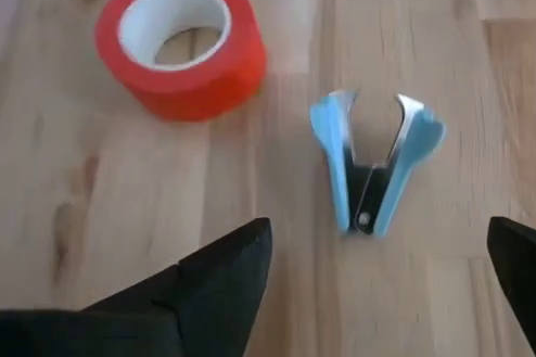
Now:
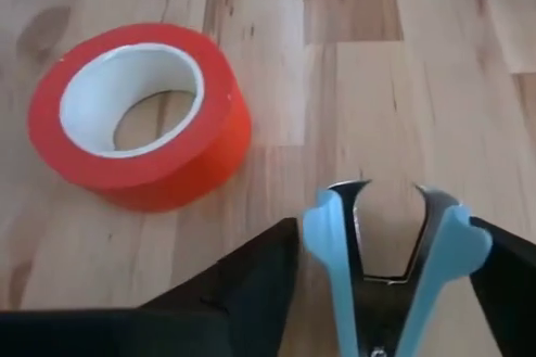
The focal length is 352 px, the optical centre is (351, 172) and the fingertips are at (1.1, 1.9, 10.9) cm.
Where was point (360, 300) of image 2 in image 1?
[351, 176]
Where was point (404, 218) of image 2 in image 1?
[387, 130]
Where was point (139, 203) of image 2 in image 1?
[180, 110]
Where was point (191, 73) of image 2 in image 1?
[219, 8]
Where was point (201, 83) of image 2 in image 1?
[228, 15]
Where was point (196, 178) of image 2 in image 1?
[225, 92]
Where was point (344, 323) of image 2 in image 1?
[339, 192]
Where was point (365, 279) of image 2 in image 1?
[354, 166]
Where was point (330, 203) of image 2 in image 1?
[329, 104]
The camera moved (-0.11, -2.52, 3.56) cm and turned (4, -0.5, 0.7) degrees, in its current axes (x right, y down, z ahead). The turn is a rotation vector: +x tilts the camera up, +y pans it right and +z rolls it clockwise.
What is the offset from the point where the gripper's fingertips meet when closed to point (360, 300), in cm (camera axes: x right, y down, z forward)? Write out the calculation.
Match in image 1: (351, 176)
Lens distortion: small
Corrected for the turn = (351, 176) rotated by (-4, 0.5, -0.7) degrees = (354, 201)
Shift in y = 201 - 300 = -99 px
Pixels from centre = 201 - 172 = 29 px
Depth = (focal length · move down - pixels from centre · move ahead) / shift = (352 · (-2.52) - 29 · 3.56) / (-99) = (-887.04 - 103.24) / (-99) = -990.28 / (-99) = 10.0 cm
Right of the camera = (x - centre x) · depth / focal length = (360 - 351) · 10.0 / 352 = 0.3 cm
Down from the camera = (y - centre y) · depth / focal length = (300 - 172) · 10.0 / 352 = 3.6 cm
From the fingertips = (right, down, depth) - fingertips = (0.3, 3.6, 10.0) - (1.1, 1.9, 10.9) = (-0.8, 1.7, -0.9) cm
Between the fingers? maybe
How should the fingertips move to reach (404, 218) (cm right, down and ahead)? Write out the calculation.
Match in image 1: (387, 130)
Lens distortion: small
Corrected for the turn = (387, 130) rotated by (-4, 0.5, -0.7) degrees = (390, 154)
Shift in y = 154 - 218 = -64 px
Pixels from centre = 154 - 172 = -18 px
Depth = (focal length · move down - pixels from centre · move ahead) / shift = (352 · (-2.52) - (-18) · 3.56) / (-64) = (-887.04 - (-64.08)) / (-64) = -822.96 / (-64) = 12.9 cm
Right of the camera = (x - centre x) · depth / focal length = (404 - 351) · 12.9 / 352 = 1.9 cm
Down from the camera = (y - centre y) · depth / focal length = (218 - 172) · 12.9 / 352 = 1.7 cm
From the fingertips = (right, down, depth) - fingertips = (1.9, 1.7, 12.9) - (1.1, 1.9, 10.9) = (0.8, -0.2, 2.0) cm
Between the fingers? no
